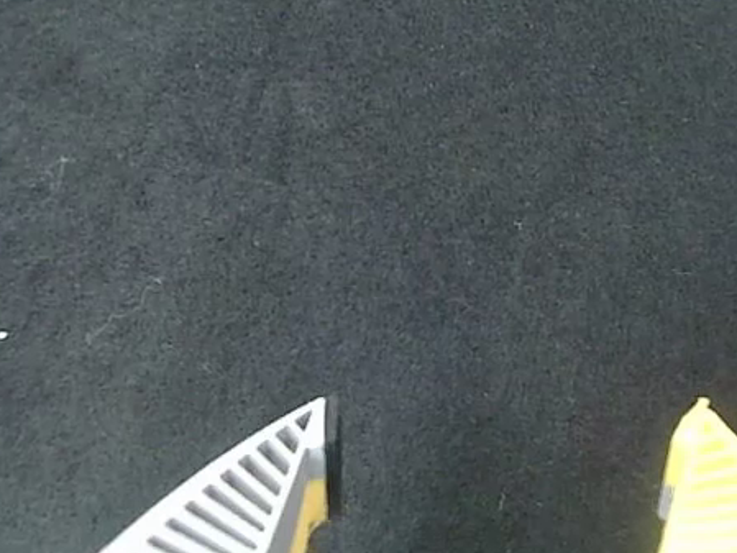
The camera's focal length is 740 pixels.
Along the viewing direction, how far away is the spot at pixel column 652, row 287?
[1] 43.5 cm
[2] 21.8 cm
[2]
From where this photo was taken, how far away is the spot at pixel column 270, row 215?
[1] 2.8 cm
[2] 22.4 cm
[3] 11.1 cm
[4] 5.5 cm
[2]
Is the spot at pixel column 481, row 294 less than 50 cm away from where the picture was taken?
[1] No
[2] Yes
[2]
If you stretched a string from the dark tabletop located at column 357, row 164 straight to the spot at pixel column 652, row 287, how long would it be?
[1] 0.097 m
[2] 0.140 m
[1]
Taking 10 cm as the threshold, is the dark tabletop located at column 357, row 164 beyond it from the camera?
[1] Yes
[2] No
[1]
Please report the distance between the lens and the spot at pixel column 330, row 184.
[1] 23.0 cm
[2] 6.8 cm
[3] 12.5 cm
[1]
